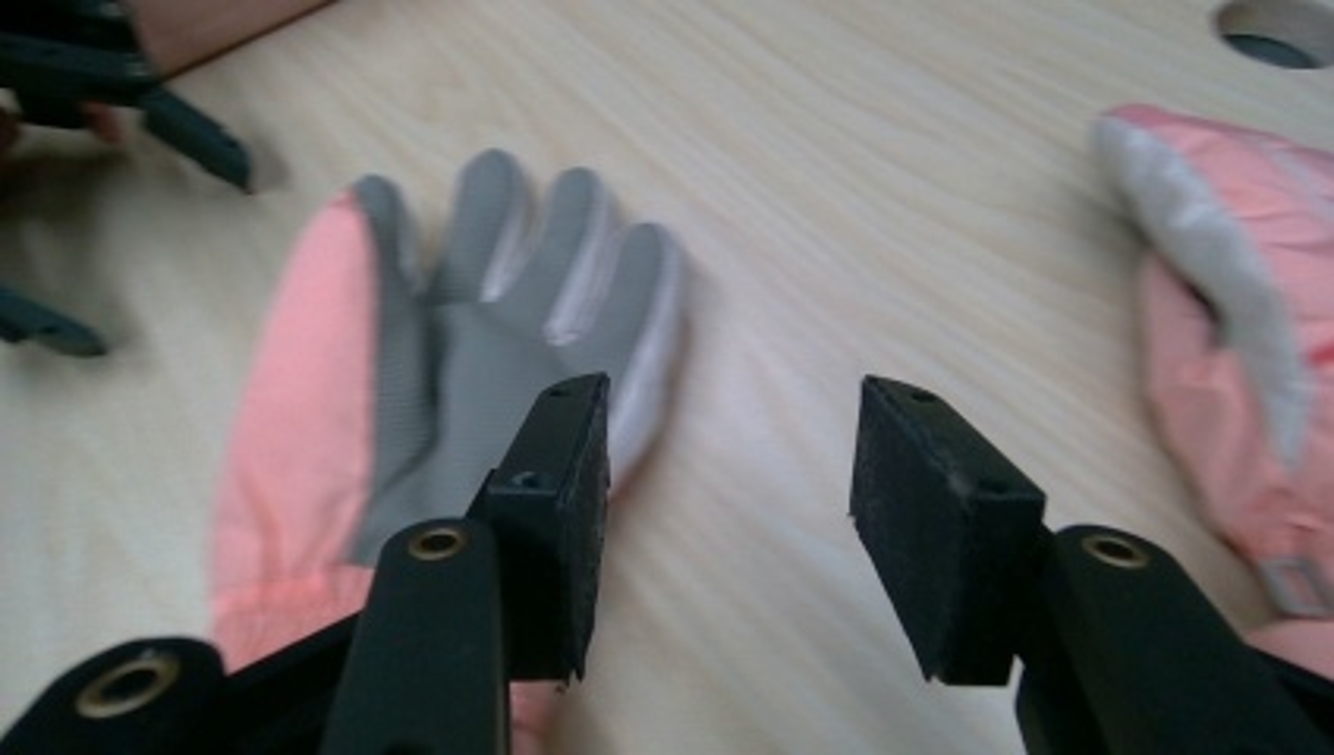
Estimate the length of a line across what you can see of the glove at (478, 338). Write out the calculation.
Physical span: about 13.2 cm
Opposite edges: (226, 458), (676, 245)
Span in pixels = sqrt((676 - 226)^2 + (458 - 245)^2) = 498 px
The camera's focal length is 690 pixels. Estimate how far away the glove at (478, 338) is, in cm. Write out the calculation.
Depth = focal length * physical span / span in pixels = 690 * 13.2 / 498 = 18.3 cm
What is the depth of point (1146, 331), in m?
0.192
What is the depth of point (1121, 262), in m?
0.220
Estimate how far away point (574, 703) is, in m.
0.170
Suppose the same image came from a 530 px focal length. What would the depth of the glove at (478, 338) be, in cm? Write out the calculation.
Depth = focal length * physical span / span in pixels = 530 * 13.2 / 498 = 14.0 cm
